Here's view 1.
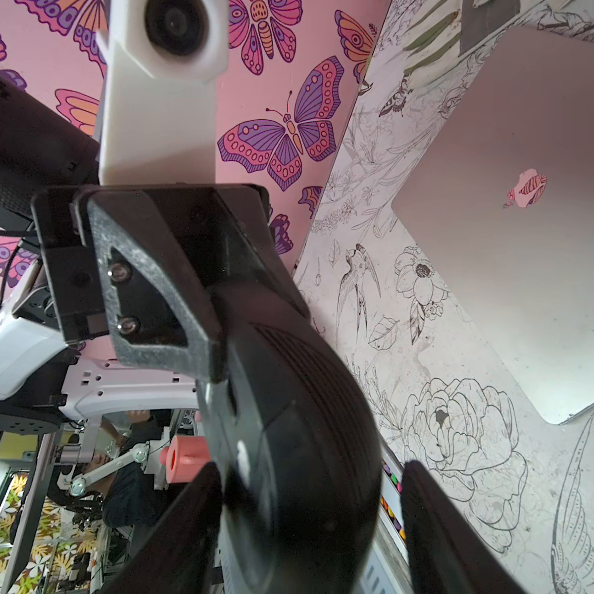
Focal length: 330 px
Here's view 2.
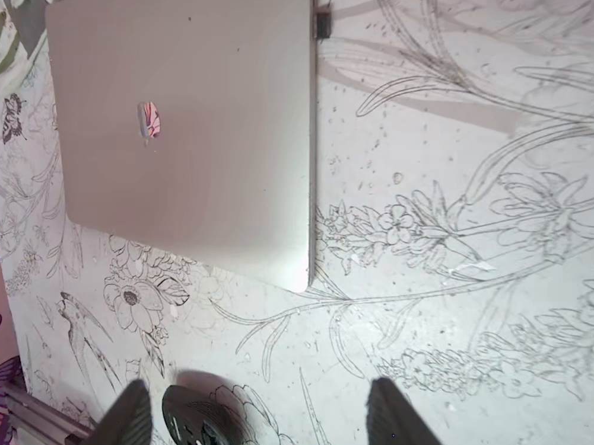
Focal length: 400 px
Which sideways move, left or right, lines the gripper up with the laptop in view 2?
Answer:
Left.
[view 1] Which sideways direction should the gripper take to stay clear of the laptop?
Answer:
Left.
